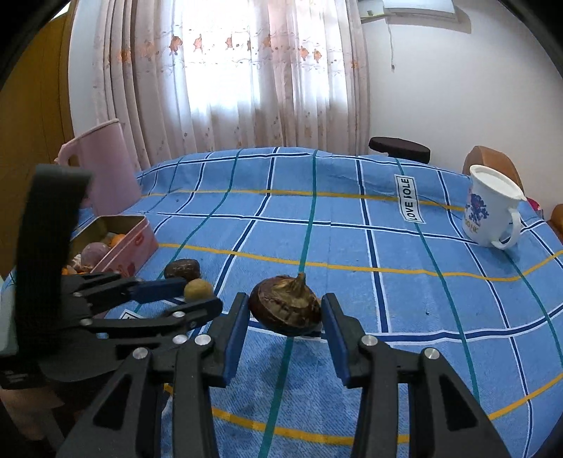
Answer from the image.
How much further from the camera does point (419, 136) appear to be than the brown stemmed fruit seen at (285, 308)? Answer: ~164.4 centimeters
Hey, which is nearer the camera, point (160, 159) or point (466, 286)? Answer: Point (466, 286)
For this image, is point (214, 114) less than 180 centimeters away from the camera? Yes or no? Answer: Yes
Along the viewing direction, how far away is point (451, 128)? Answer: ~144.6 centimeters
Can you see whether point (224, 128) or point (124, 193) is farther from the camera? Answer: Point (224, 128)
